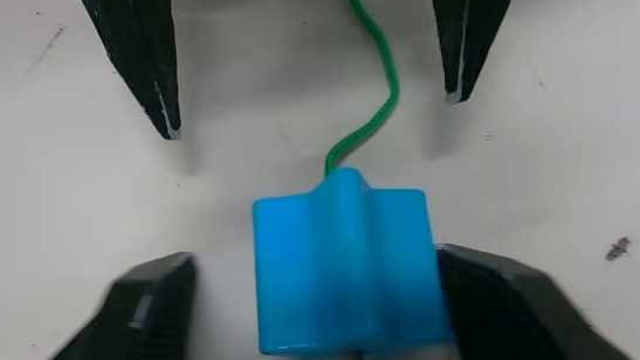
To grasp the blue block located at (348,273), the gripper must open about 34 millimetres.
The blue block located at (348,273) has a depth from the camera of 80 millimetres.
